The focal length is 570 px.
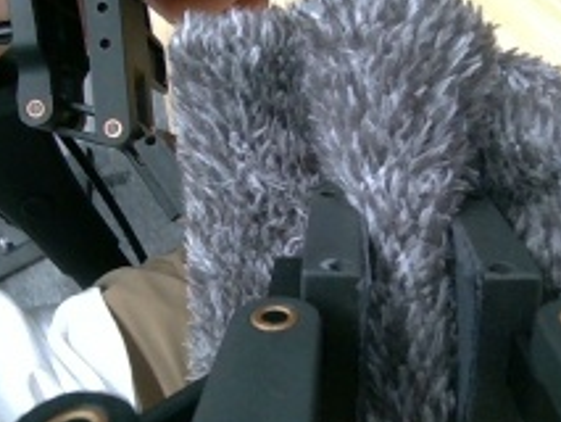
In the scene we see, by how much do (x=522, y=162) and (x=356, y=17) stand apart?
35 millimetres

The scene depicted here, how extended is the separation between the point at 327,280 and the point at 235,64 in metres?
0.039

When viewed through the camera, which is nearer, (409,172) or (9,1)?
(409,172)

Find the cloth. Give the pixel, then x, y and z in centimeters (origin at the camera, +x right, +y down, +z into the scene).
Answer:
(467, 117), at (2.9, -1.4, 8.5)

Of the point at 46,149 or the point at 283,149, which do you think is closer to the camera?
the point at 283,149

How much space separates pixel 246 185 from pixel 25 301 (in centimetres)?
135.7

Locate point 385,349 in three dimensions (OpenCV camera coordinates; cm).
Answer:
(1.6, 2.0, 8.4)

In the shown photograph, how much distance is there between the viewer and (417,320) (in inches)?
3.23

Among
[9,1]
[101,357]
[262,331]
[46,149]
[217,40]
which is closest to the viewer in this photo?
[262,331]

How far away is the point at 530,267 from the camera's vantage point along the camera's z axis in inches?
2.84

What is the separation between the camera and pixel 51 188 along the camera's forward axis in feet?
1.630

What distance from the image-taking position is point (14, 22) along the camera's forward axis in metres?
0.160

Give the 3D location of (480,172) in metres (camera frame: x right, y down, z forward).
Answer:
(0.033, -0.006, 0.091)

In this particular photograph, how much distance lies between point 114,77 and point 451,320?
12.1 centimetres

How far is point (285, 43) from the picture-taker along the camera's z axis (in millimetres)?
92

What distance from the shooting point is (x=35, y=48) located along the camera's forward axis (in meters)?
0.158

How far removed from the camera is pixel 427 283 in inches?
3.24

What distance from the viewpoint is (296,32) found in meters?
0.091
